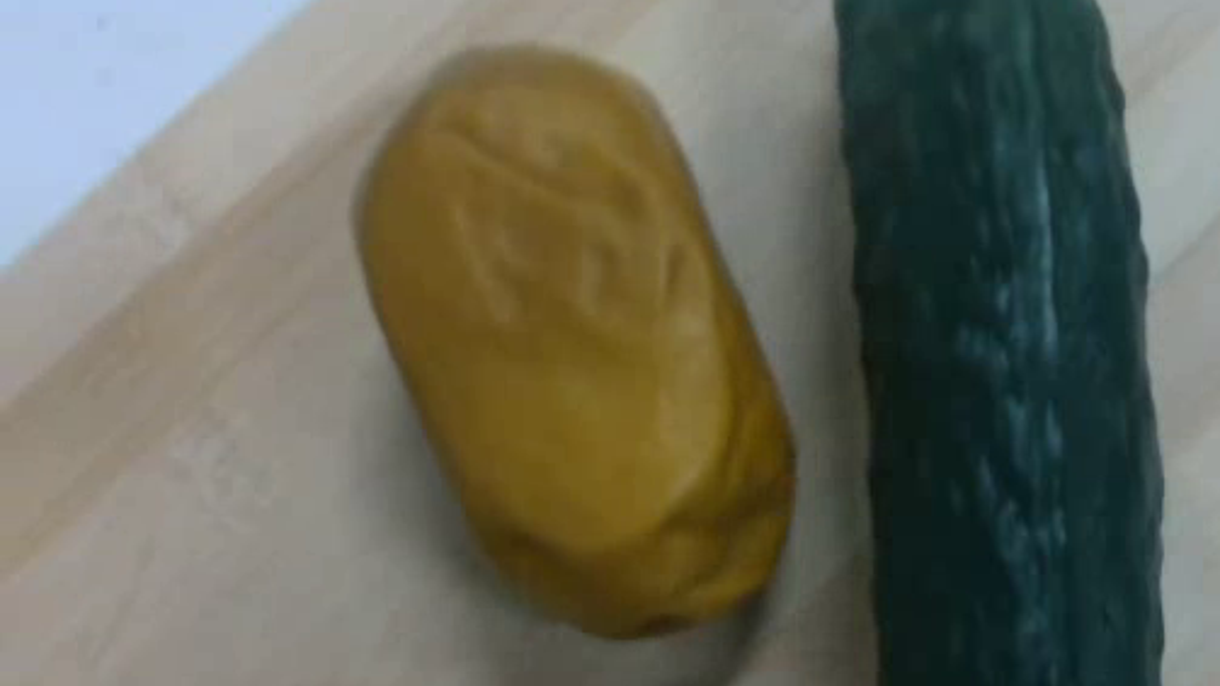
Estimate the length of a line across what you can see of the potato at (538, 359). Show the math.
Physical size ≈ 4.6 cm
Opposite edges: (419, 408), (731, 280)
Size in pixels = √((731 − 419)² + (408 − 280)²) = 337 px
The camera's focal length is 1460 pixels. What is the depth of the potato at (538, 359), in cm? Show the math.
Distance = focal length × physical size / size in pixels = 1460 × 4.6 / 337 = 19.9 cm
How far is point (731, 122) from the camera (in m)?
0.256
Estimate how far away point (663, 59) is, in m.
0.258
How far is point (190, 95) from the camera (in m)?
0.262
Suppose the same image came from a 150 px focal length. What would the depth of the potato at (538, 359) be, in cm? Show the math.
Distance = focal length × physical size / size in pixels = 150 × 4.6 / 337 = 2.0 cm
